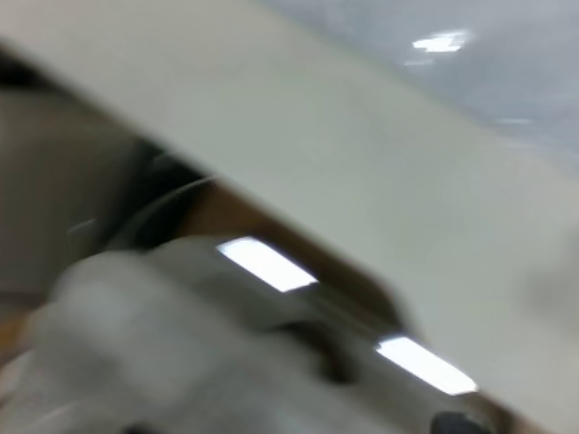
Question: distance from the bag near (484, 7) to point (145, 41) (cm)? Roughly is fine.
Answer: 21 cm

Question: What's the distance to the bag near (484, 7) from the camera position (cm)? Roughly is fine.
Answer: 45 cm

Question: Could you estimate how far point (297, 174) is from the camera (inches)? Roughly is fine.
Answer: 20 in

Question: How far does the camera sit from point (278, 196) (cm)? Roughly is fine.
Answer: 50 cm

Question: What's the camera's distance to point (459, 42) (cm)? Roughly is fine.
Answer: 46 cm

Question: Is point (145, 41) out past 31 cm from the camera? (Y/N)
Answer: Y

